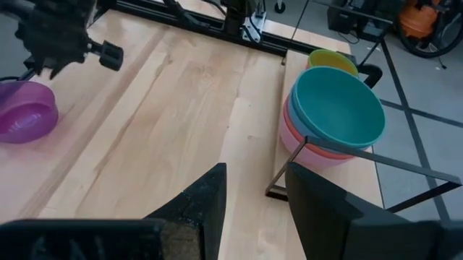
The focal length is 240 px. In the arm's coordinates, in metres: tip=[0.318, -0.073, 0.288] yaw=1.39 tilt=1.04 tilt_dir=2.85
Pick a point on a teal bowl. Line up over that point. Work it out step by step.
Teal bowl: pixel (336, 108)
Where the gripper would land: below the image
Offset right in the image ≈ 0.208 m
Offset up in the image ≈ 0.239 m
Image right, in the arm's axes = (cos(yaw), sin(yaw)) = (cos(1.39), sin(1.39)) = (0.180, 0.984)
Image up, in the arm's axes = (-sin(yaw), cos(yaw)) = (-0.984, 0.180)
Move = offset right · image right + offset up · image up = 0.208 · (0.180, 0.984) + 0.239 · (-0.984, 0.180) = (-0.198, 0.248) m
Goal = tip + move = (0.318, -0.073) + (-0.198, 0.248) = (0.120, 0.175) m
Distance to move = √((-0.198)² + 0.248²) = 0.317 m
Lined up to begin with (within 0.02 m)? 0.317 ≥ 0.02, so no
